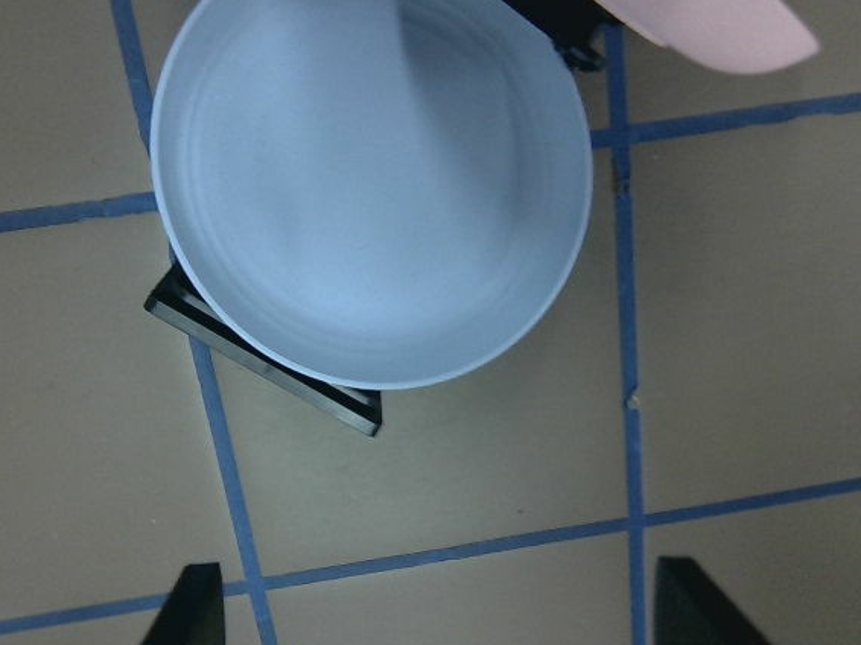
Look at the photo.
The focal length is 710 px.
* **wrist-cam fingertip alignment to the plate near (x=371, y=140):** 0.7 inches left, 5.0 inches up
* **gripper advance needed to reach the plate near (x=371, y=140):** 8.1 inches
